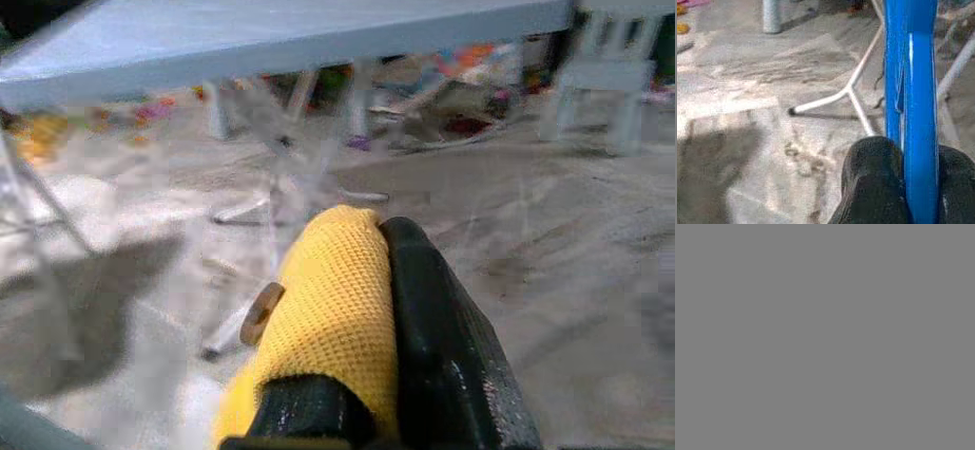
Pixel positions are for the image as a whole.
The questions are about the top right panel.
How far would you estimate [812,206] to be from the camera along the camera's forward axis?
1026 mm

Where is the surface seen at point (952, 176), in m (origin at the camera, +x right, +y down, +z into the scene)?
(0.024, 0.012, 0.072)

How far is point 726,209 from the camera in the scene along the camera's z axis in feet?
3.381

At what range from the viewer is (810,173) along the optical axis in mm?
1120

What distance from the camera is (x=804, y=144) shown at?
1.215m

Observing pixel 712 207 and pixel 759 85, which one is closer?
pixel 712 207

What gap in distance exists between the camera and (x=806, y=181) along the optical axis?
109.7cm

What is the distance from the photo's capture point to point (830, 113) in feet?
4.375

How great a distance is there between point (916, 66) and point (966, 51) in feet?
2.541

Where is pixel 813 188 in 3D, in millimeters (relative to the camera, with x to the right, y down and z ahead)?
(-32, 209, 1077)

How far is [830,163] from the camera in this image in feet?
3.771

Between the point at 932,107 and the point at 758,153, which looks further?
the point at 758,153

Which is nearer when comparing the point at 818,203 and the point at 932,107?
the point at 932,107

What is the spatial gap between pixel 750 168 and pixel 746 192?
0.294ft

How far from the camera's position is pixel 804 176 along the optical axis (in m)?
1.111

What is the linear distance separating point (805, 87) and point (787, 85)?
0.221 ft

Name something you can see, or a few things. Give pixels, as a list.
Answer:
- blue hanger [912,43]
